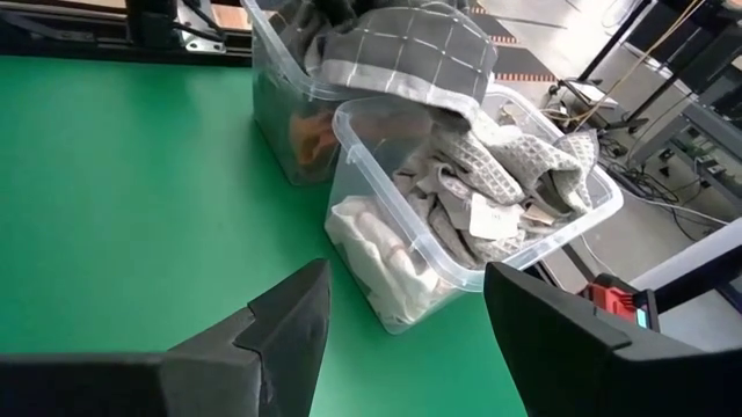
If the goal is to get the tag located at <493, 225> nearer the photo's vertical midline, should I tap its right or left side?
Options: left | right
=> right
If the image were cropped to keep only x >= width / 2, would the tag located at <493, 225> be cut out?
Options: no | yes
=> no
